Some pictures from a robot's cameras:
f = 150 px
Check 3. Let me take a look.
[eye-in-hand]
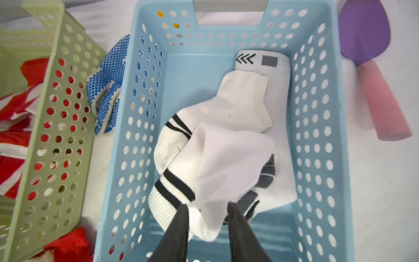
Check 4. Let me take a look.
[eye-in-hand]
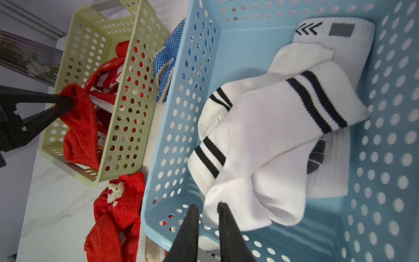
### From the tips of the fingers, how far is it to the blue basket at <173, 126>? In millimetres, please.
112 mm.

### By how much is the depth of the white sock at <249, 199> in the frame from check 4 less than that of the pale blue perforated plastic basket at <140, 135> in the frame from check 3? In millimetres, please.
39 mm.

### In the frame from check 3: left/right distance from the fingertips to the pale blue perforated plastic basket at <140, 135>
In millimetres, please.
Left by 82 mm.

